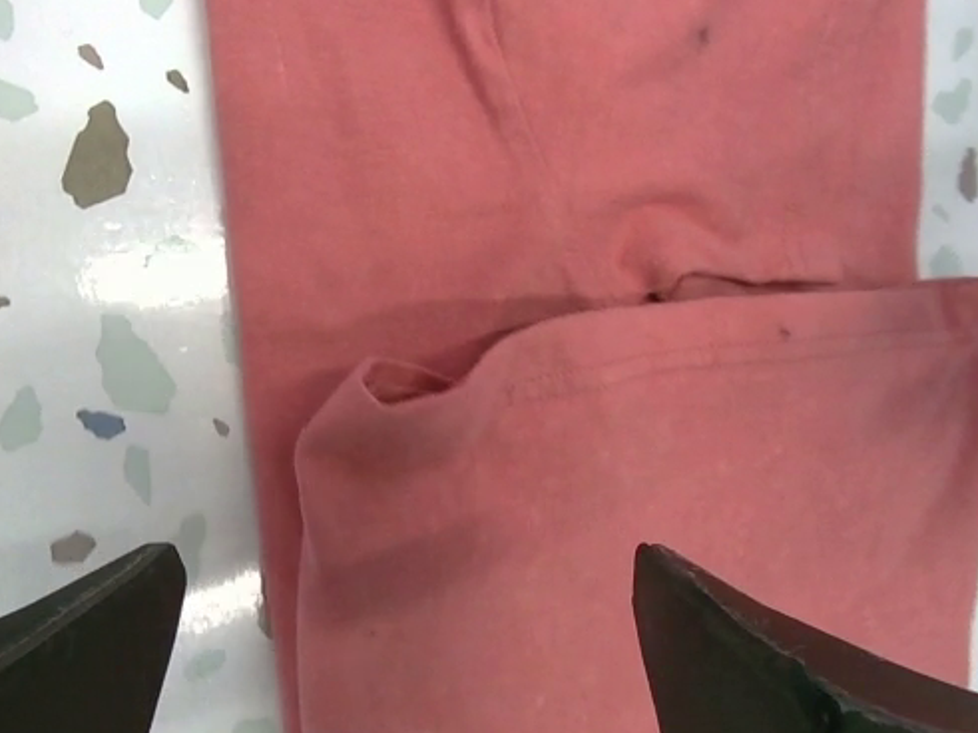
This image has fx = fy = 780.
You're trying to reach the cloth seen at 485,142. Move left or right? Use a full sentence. In the photo, the cloth seen at 485,142 is found to the right of the gripper.
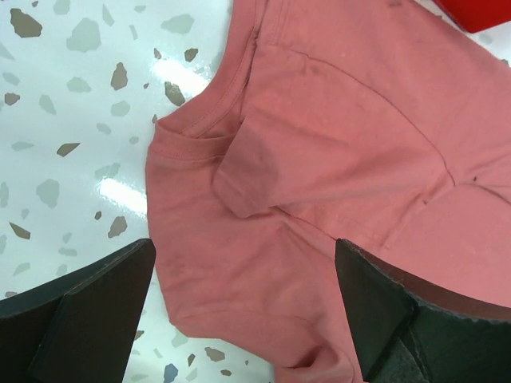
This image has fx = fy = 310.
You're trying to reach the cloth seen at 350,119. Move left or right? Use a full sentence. In the photo, the cloth seen at 350,119 is found to the right of the gripper.
